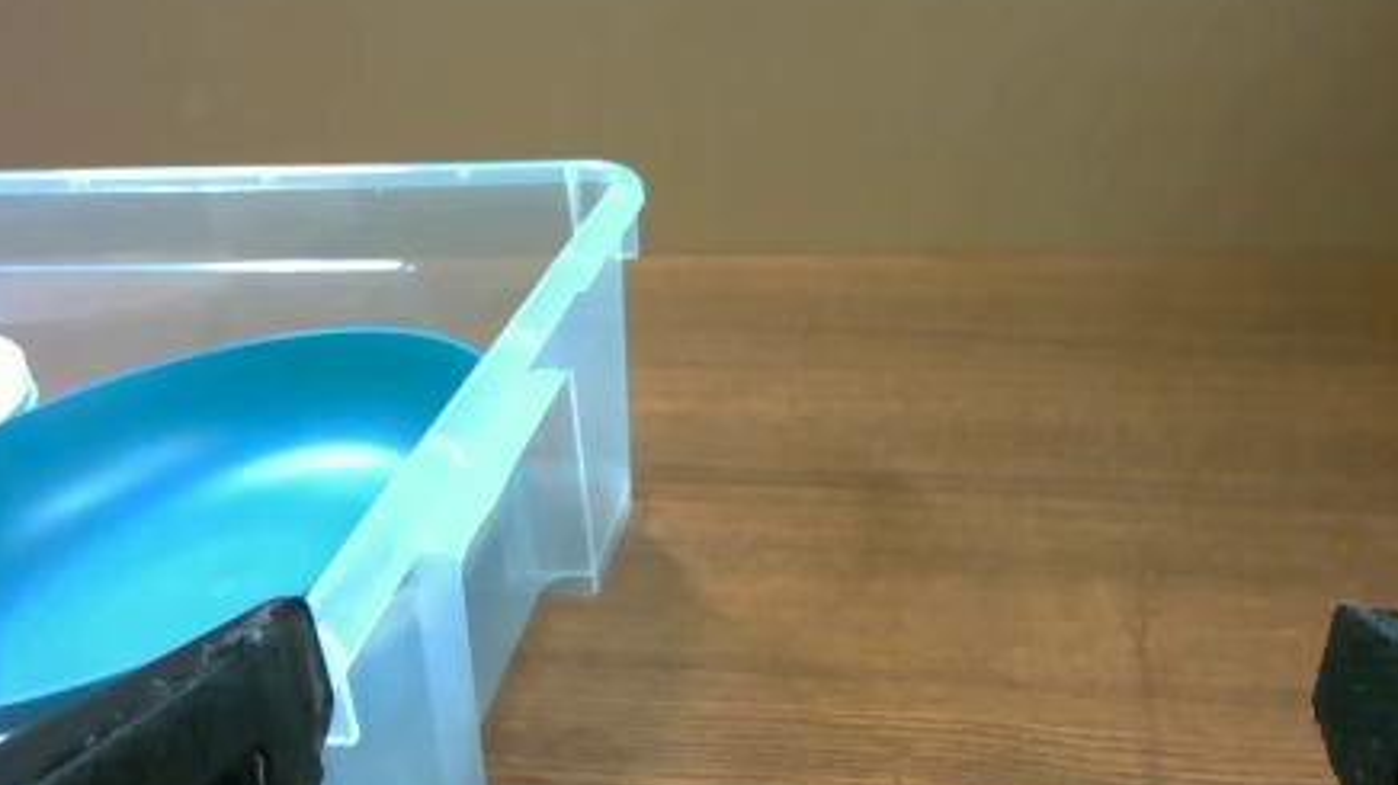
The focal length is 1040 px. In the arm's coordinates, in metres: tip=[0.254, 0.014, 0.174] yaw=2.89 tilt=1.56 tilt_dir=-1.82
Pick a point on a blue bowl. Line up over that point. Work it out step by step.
Blue bowl: pixel (149, 504)
Spot straight below the gripper: below the image
Gap right in the image ≈ -0.263 m
Gap up in the image ≈ 0.232 m
Image right, in the arm's axes = (cos(yaw), sin(yaw)) = (cos(2.89), sin(2.89)) = (-0.969, 0.249)
Image up, in the arm's axes = (-sin(yaw), cos(yaw)) = (-0.249, -0.969)
Move = gap right * image right + gap up * image up = -0.263 * (-0.969, 0.249) + 0.232 * (-0.249, -0.969) = (0.197, -0.290) m
New position = tip + move = (0.254, 0.014) + (0.197, -0.290) = (0.451, -0.276) m
Distance to move = sqrt(0.197^2 + (-0.290)^2) = 0.351 m
Lined up to begin with (within 0.02 m)? 0.351 >= 0.02, so no
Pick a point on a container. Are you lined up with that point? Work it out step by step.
Container: pixel (129, 270)
Spot straight below the gripper: below the image
Gap right in the image ≈ -0.299 m
Gap up in the image ≈ 0.306 m
Image right, in the arm's axes = (cos(yaw), sin(yaw)) = (cos(2.89), sin(2.89)) = (-0.969, 0.249)
Image up, in the arm's axes = (-sin(yaw), cos(yaw)) = (-0.249, -0.969)
Move = gap right * image right + gap up * image up = -0.299 * (-0.969, 0.249) + 0.306 * (-0.249, -0.969) = (0.214, -0.371) m
New position = tip + move = (0.254, 0.014) + (0.214, -0.371) = (0.468, -0.357) m
Distance to move = sqrt(0.214^2 + (-0.371)^2) = 0.428 m
Lined up (within 0.02 m)? 0.428 >= 0.02, so no
